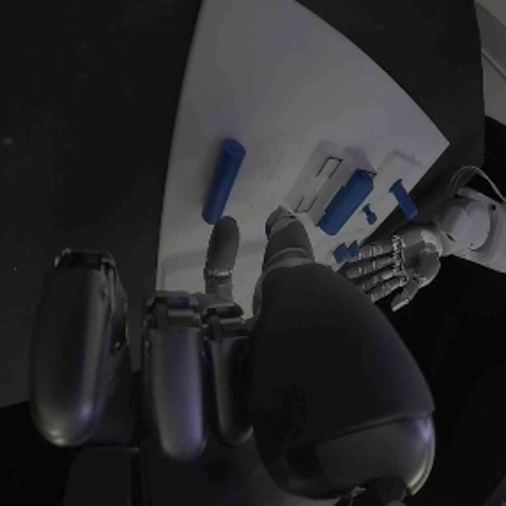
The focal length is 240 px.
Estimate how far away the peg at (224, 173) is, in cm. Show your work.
True span: about 4.9 cm
Edges: (208, 223), (236, 140)
Span in pixels = sqrt((236 - 208)^2 + (223 - 140)^2) = 88 px
Distance from the camera = focal length * true span / span in pixels = 240 * 4.9 / 88 = 13.4 cm
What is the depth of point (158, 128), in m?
0.108
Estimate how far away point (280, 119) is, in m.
0.132
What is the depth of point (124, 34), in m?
0.068
